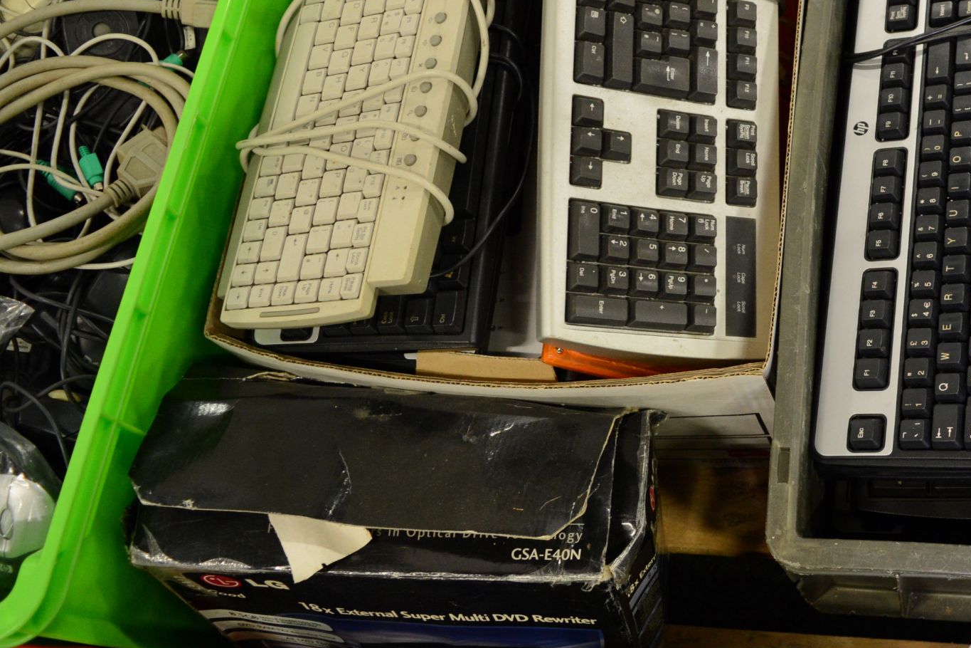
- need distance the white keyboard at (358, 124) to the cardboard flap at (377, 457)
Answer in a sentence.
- That's roughly 23.7cm.
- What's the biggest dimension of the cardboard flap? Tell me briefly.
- Maybe 28.8cm.
